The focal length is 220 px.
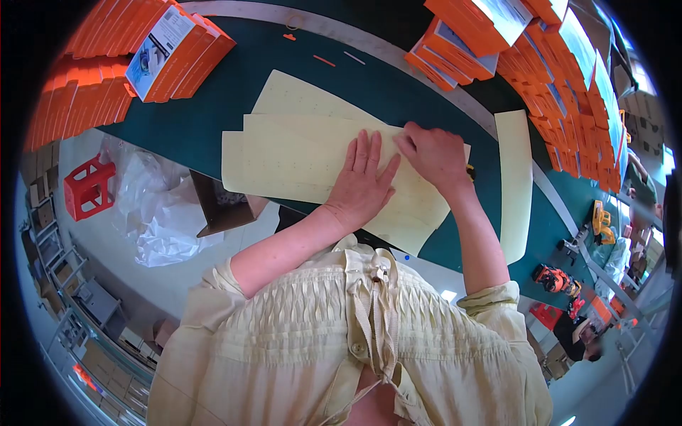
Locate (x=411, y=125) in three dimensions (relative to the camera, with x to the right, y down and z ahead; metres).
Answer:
(0.095, -0.149, 0.296)

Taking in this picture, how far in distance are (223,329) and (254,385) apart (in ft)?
0.186

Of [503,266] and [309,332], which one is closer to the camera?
[309,332]

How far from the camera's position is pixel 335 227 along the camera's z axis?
0.306m

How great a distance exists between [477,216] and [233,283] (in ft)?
1.092

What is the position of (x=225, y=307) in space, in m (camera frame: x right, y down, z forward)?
(-0.130, 0.089, 0.191)

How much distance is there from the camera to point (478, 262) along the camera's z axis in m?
0.265

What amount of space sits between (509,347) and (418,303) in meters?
0.103

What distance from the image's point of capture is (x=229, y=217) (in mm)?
887

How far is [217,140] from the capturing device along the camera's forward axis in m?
0.312

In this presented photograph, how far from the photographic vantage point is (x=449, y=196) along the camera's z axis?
27.6 cm

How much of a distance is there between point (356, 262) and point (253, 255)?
0.143 metres

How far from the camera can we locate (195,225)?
876 millimetres

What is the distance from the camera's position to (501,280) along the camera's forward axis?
0.254 metres

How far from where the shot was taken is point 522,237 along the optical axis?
1.475 ft

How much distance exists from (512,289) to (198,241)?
1.256 m

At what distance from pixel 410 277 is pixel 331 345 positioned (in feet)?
0.367

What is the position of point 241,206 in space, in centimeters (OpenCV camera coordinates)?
(-50.8, -7.9, 94.3)

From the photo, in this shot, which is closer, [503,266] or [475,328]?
[475,328]

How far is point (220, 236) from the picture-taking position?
1.212 m
